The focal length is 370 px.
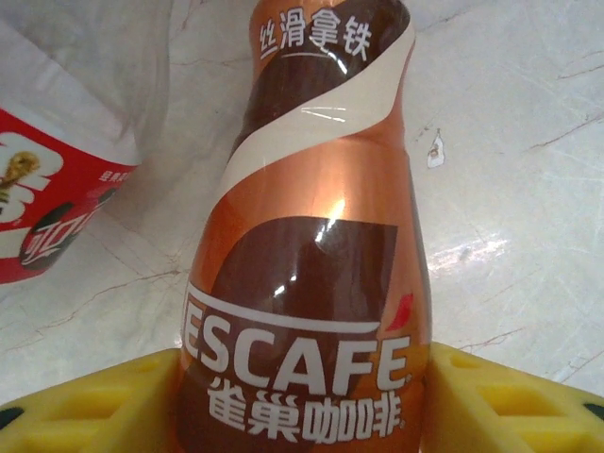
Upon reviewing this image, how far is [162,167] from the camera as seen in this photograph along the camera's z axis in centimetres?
10.8

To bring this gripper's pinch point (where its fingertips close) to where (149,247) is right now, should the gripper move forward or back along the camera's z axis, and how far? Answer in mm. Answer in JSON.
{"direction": "forward", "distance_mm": 20}

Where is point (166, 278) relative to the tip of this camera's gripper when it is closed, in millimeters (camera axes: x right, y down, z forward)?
(-41, -19, 22)

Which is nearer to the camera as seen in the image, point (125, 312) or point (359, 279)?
point (359, 279)

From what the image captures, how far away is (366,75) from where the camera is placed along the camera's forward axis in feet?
0.231

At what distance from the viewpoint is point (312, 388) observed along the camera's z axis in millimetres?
62

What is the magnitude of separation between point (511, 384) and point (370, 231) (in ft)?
0.133

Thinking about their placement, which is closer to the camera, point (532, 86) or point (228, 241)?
point (228, 241)

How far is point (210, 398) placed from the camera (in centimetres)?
6.7

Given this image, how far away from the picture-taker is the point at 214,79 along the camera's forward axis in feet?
0.341

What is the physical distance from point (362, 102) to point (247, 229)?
0.032m

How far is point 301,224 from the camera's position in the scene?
0.212ft

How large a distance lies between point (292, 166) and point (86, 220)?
0.044 meters

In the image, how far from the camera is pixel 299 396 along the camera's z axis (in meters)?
0.062

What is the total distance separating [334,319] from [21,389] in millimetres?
116

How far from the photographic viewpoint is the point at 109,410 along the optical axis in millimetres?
68

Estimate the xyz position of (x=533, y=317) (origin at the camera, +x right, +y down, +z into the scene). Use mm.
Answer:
(84, 32, 130)

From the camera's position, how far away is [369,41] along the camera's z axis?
0.070 metres

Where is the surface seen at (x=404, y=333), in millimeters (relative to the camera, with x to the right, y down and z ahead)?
(20, 19, 67)

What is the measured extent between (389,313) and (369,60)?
0.156 ft

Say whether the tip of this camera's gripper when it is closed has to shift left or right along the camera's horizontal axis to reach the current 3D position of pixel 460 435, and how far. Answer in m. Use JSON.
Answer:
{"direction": "right", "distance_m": 0.029}

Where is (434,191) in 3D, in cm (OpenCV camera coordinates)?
(4.4, -1.2, 11.7)

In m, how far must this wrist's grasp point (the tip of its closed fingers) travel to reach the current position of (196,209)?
0.054

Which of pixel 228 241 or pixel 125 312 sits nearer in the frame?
pixel 228 241
